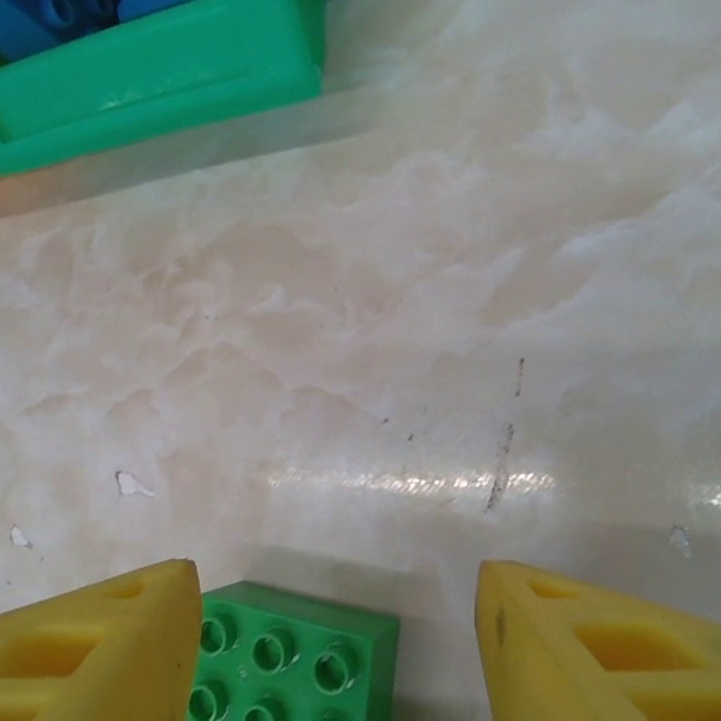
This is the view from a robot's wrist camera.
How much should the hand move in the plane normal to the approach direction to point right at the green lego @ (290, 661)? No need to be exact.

11 mm left, 49 mm down

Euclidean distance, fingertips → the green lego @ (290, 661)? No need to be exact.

~56 mm

